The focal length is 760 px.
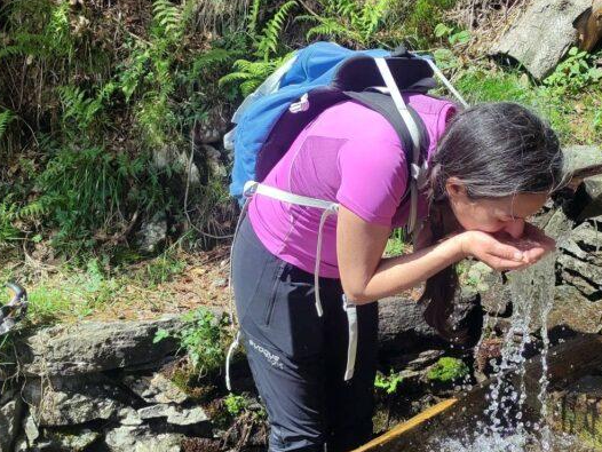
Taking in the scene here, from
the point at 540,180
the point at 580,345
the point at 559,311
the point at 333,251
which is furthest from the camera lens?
the point at 559,311

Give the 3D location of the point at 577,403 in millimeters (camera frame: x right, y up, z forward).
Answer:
(1003, -644, 2626)

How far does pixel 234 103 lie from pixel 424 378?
6.95 feet

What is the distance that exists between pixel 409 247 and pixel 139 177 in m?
1.81

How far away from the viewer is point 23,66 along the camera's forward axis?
5109 mm

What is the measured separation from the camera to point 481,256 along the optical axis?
2134 mm

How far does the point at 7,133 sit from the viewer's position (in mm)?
5081

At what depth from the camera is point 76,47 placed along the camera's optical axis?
202 inches

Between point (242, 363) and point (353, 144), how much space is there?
1.97 metres

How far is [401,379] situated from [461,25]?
7.78 feet

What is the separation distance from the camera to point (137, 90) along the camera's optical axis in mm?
5070

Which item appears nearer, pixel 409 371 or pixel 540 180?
pixel 540 180

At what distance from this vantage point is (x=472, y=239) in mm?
2119

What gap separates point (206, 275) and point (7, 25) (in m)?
2.10

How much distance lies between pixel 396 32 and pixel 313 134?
9.43 ft

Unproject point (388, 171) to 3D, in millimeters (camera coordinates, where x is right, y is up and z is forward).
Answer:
(234, 145, 2021)

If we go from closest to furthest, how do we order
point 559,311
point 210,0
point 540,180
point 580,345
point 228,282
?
point 540,180
point 580,345
point 559,311
point 228,282
point 210,0

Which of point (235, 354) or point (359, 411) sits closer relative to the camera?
point (359, 411)

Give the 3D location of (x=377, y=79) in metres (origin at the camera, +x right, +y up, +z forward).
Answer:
(0.23, 0.44, 2.32)

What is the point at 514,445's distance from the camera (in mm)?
2754

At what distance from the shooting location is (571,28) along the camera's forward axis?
411 centimetres

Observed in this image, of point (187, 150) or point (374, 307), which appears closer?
point (374, 307)

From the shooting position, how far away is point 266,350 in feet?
8.69
